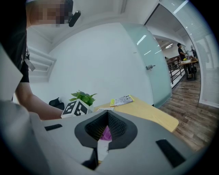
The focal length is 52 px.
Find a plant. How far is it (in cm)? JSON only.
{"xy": [83, 98], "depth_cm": 46.2}
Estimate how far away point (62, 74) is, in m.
0.94
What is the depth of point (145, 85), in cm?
100.9
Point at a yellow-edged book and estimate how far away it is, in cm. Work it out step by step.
Location: (122, 100)
Edge pixels: (110, 104), (132, 98)
Span in the image = sqrt((132 - 110)^2 + (104 - 98)^2) = 23 px
Physical span ≈ 26.5 cm
Depth = focal length * physical span / span in the image = 52 * 26.5 / 23 = 59.9 cm
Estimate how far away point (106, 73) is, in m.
0.97
